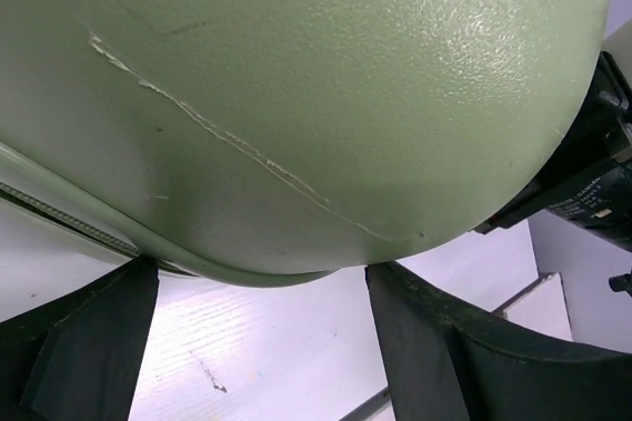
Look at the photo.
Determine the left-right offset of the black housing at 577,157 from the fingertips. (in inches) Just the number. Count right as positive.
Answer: 5.8
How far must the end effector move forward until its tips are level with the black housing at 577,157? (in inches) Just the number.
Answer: 2.8
